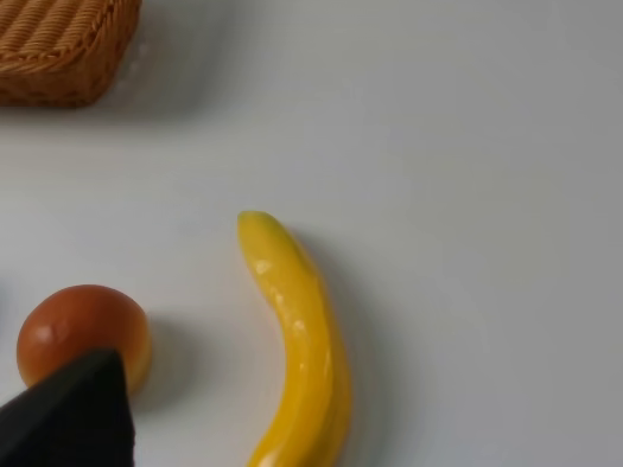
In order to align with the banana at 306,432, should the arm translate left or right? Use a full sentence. Relative to the end effector, the banana at 306,432 falls on the left.
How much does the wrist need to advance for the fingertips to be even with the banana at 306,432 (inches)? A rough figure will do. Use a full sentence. Depth-wise, along the approach, the banana at 306,432 lies in front of the fingers by 7 inches.
